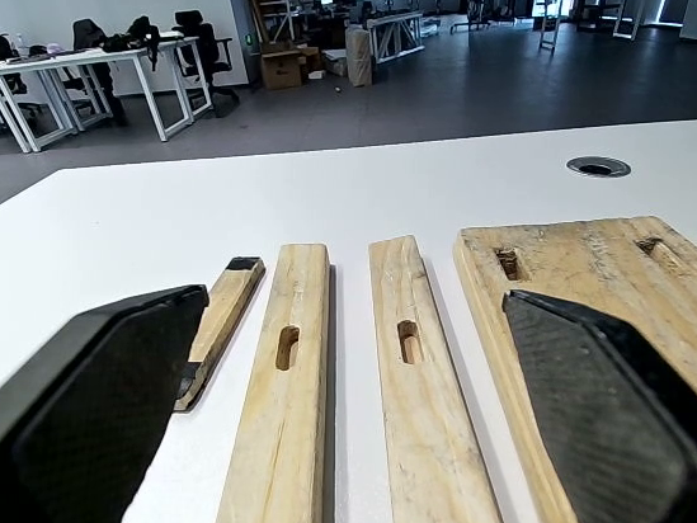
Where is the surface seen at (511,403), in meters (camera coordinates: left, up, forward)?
(-0.073, -0.063, 0.166)

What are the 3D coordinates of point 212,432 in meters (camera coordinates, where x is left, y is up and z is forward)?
(0.066, -0.084, 0.188)

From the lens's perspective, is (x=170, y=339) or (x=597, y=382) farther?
(x=170, y=339)

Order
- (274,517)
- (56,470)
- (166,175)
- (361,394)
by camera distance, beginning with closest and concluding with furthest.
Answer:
(56,470) → (274,517) → (361,394) → (166,175)

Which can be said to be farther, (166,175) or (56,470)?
(166,175)

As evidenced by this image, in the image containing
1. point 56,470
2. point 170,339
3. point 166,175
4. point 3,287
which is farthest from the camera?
point 166,175

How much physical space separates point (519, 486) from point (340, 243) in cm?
22.0

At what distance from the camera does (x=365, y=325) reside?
23.8 centimetres

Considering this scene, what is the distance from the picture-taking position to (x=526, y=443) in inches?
5.86

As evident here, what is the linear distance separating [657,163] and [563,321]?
0.439 meters

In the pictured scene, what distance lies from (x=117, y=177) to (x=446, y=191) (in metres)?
0.423

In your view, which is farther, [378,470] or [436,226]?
[436,226]

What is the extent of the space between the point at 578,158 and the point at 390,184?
21.2cm

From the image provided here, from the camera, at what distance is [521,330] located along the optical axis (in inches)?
3.32

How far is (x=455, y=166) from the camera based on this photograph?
43.8 centimetres

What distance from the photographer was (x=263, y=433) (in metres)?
0.152

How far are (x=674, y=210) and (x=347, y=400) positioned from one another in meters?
0.319

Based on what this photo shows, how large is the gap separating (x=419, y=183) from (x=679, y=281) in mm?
252

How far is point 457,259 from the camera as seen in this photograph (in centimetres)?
26.8

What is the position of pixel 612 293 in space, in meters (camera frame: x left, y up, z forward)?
(-0.141, -0.017, 0.199)

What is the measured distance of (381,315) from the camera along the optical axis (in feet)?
0.694

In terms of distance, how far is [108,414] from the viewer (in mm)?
62

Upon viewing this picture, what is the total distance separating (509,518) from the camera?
0.140 meters
